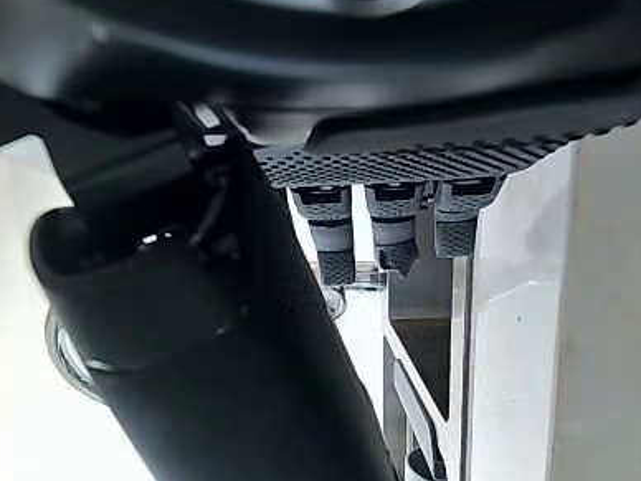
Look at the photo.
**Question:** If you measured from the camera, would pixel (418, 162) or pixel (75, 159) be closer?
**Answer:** pixel (75, 159)

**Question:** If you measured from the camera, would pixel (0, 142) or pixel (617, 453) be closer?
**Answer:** pixel (0, 142)

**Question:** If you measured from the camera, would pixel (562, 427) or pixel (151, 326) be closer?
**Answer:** pixel (151, 326)

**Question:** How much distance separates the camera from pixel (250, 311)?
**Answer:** 2.3 inches

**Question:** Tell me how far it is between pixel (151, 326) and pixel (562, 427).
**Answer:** 5.1 inches

